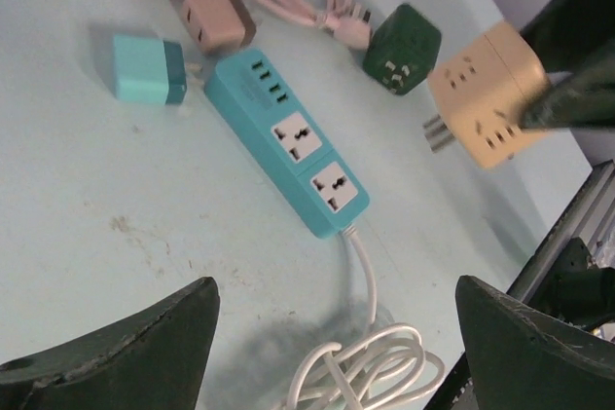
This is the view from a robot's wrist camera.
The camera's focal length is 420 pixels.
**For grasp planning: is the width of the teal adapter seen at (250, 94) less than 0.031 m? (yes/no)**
no

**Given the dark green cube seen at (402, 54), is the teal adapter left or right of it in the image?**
left

